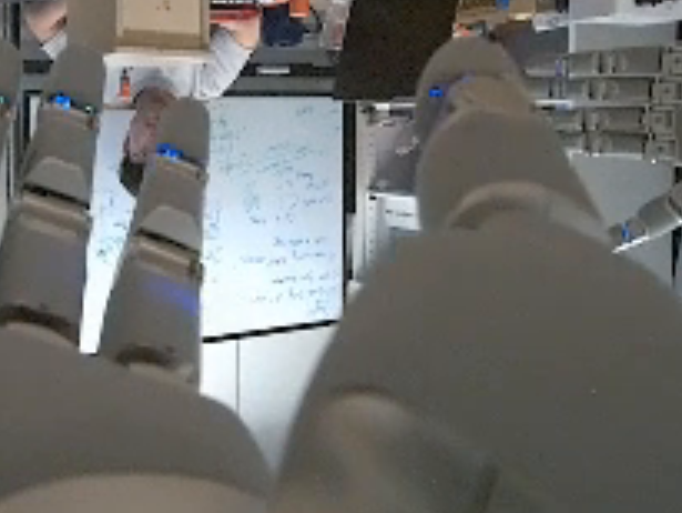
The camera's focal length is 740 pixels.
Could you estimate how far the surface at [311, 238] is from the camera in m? 2.65 m
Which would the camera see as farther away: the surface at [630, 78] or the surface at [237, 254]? The surface at [237, 254]
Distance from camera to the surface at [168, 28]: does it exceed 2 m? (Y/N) N
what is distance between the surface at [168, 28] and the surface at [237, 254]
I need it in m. 1.69 m
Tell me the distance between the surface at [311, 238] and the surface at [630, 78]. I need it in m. 2.07 m
